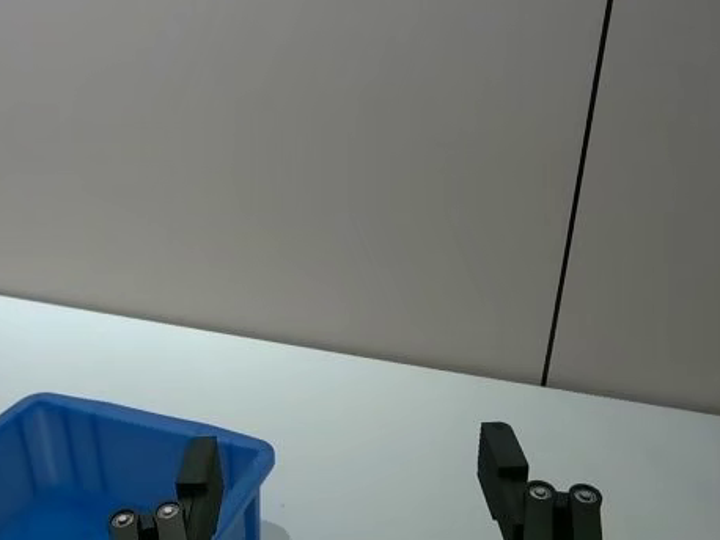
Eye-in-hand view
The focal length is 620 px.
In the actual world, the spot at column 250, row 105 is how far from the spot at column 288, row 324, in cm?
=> 21.6 centimeters
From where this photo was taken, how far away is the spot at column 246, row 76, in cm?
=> 55.2 centimeters
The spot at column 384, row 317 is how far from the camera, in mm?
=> 598 millimeters
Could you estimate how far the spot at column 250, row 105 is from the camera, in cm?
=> 55.9 centimeters
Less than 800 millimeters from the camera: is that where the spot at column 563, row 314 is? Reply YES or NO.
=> YES
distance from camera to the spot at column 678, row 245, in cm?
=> 50.2 centimeters
